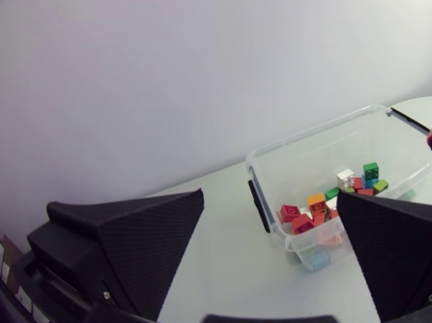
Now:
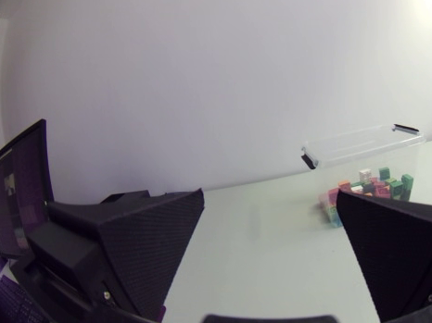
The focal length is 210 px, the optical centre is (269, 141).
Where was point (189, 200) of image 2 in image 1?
on the gripper
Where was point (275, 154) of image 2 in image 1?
[215, 140]
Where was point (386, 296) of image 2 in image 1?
on the gripper
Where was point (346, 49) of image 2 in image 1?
out of view
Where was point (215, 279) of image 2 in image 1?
out of view
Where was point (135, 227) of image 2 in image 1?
on the gripper
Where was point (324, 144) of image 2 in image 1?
[281, 151]
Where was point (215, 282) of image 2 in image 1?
out of view
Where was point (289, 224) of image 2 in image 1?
[246, 266]
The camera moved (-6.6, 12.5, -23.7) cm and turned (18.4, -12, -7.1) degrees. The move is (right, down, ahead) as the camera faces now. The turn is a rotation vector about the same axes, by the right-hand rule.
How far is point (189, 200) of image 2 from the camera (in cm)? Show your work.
Match in image 1: it moves with the camera, so can't triangulate
Depth ~ 8.8 cm
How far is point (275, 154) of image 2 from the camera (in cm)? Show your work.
Match in image 1: (215, 140)
Lens distortion: small
Corrected for the turn = (215, 140) rotated by (-18.4, 12, 7.1) degrees = (255, 205)
Disparity in y = 205 - 154 = 51 px
Pixels from centre = 205 - 141 = 64 px
Depth = (focal length * move down - pixels from centre * move ahead) / disparity = (210 * 12.5 - 64 * (-23.7)) / 51 = (2625 - (-1516.8)) / 51 = 4141.8 / 51 = 81.2 cm
